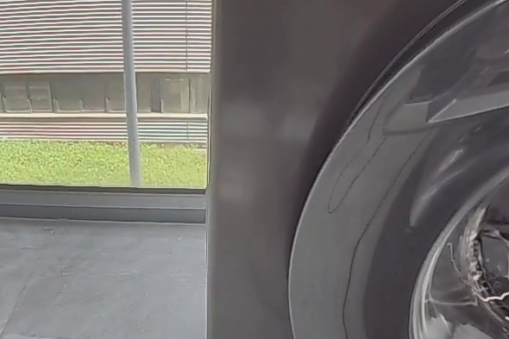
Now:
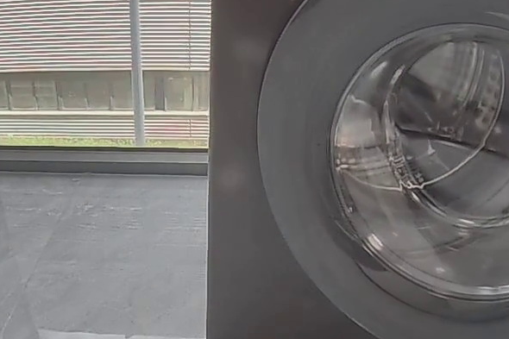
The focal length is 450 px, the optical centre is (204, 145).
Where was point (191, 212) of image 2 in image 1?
[187, 277]
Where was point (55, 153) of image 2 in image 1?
[26, 195]
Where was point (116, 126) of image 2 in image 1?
[97, 163]
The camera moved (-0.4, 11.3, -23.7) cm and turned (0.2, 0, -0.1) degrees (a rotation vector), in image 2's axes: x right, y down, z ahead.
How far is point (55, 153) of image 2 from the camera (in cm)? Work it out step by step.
Match in image 1: (26, 195)
Lens distortion: too large to triangulate
Depth ~ 141.6 cm
